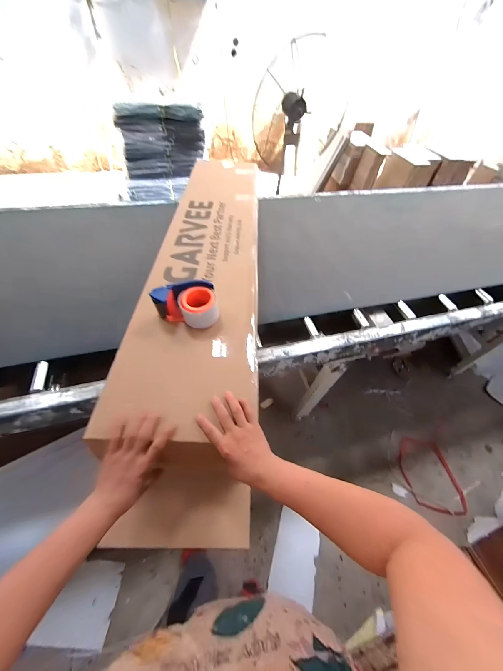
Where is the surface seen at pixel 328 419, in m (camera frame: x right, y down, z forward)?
(0.455, 0.492, 1.427)

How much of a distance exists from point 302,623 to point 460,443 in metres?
1.731

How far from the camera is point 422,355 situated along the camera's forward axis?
1.704m

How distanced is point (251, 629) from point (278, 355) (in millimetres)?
582

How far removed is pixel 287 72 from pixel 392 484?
2.696 meters

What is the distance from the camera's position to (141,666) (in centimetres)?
18.8

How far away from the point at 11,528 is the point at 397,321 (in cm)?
184.9

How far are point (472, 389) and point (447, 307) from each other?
1.033 m

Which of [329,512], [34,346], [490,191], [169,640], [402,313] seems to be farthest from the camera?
[490,191]

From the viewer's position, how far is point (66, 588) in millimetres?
941

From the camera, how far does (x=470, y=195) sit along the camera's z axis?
4.149ft

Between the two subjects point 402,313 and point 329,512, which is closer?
point 329,512

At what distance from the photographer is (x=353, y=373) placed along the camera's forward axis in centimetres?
171.0

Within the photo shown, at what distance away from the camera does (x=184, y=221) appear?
830 millimetres

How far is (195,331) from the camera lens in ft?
1.838

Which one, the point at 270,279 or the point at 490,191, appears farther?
the point at 490,191

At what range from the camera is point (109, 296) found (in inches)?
54.57

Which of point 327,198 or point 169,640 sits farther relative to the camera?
point 327,198

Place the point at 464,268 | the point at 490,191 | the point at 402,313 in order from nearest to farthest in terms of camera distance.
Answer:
the point at 402,313
the point at 490,191
the point at 464,268

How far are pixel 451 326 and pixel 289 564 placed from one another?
47.14 inches

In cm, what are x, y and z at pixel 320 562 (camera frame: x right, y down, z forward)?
(30.4, 99.5, 106.4)

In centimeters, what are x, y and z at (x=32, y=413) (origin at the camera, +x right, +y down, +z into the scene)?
(-54.4, 19.3, 60.3)

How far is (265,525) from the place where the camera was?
3.730 feet
